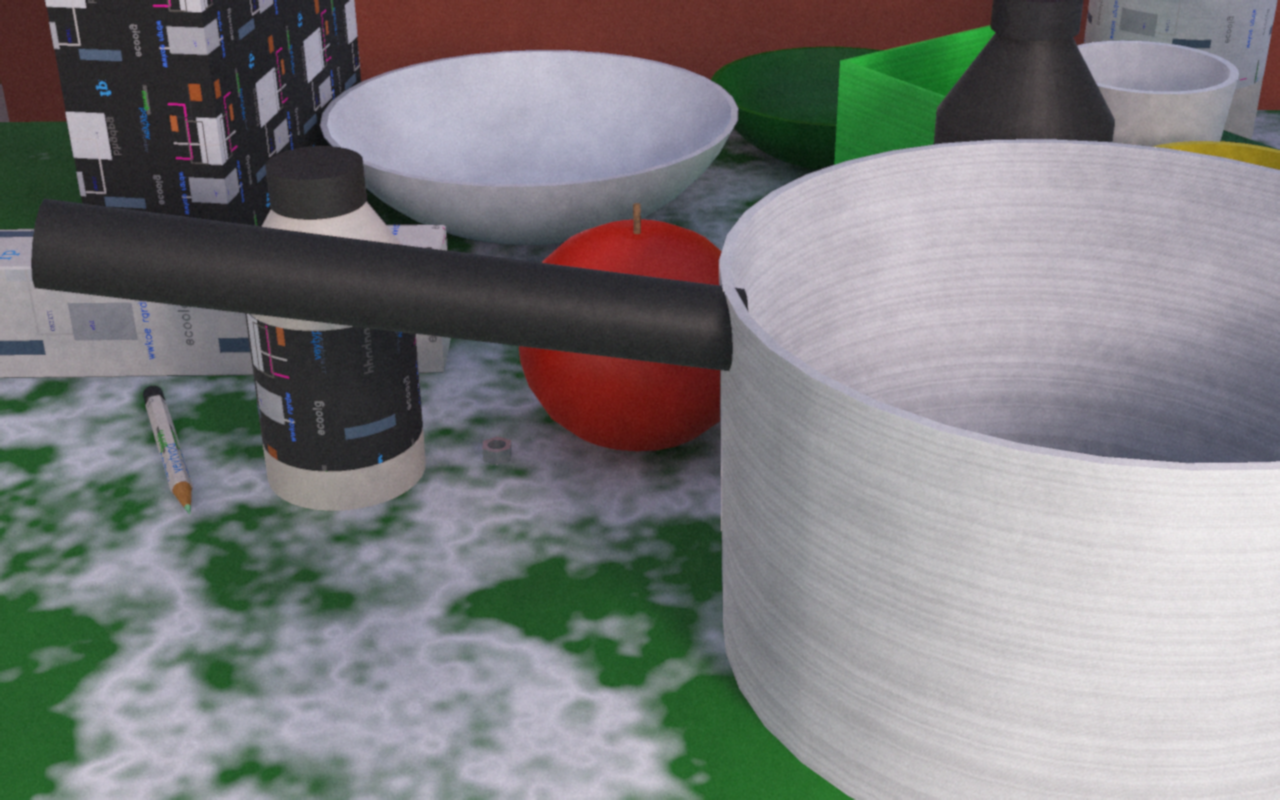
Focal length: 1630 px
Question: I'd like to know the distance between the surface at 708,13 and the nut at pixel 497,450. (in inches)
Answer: About 23.8 in.

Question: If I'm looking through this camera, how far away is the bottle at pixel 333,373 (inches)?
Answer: About 20.2 in.

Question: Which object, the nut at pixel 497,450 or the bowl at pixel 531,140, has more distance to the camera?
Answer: The bowl.

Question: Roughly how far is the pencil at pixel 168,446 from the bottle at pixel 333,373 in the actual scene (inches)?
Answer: About 3.3 in.

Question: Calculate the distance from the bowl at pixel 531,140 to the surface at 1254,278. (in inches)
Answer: About 16.1 in.

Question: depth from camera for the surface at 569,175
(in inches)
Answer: About 31.2 in.

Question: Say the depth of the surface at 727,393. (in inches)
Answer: About 16.7 in.

